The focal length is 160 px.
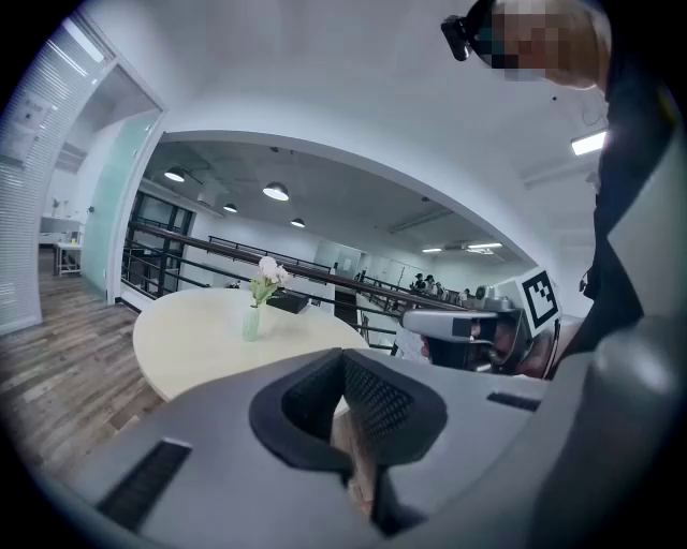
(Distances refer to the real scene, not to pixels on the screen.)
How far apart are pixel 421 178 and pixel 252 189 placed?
223.05 inches

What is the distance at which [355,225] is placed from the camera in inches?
215.42

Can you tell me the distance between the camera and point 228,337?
0.477 meters

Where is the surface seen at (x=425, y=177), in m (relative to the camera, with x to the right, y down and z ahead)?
(0.883, -1.034, 1.490)

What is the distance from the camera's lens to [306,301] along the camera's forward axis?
109.3 centimetres

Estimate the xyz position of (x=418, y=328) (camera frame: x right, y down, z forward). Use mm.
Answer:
(81, 60, 161)

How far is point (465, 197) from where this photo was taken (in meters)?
1.603

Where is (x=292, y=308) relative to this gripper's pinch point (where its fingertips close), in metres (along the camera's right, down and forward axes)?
(-0.307, 0.153, 0.806)

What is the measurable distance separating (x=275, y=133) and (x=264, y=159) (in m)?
2.860

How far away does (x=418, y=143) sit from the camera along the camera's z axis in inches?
56.63

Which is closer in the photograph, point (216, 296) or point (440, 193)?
point (216, 296)

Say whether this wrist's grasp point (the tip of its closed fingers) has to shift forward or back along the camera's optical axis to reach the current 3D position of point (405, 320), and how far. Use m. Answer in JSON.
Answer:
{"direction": "forward", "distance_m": 0.062}

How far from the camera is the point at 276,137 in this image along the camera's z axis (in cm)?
124.9

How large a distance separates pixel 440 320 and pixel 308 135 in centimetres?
180.9

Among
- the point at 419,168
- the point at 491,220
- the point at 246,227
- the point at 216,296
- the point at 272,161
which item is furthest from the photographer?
the point at 246,227

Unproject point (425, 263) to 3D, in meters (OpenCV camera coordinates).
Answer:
(3.266, -0.396, 6.049)

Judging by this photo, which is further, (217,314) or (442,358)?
(217,314)

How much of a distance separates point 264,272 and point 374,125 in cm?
186.2

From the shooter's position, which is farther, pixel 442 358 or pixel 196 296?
pixel 196 296

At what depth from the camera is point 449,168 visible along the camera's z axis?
153.4cm

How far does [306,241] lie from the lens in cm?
566.3

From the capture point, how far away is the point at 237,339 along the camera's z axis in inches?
19.28

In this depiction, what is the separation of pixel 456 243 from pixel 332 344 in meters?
6.182

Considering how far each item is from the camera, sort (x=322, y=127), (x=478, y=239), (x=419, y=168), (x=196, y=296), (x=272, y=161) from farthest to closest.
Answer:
(x=478, y=239), (x=272, y=161), (x=419, y=168), (x=322, y=127), (x=196, y=296)

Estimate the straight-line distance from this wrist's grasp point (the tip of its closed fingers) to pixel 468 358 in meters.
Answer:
0.152

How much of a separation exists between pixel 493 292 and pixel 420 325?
0.114 m

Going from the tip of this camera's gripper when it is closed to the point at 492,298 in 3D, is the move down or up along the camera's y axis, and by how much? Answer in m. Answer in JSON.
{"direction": "up", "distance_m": 0.022}
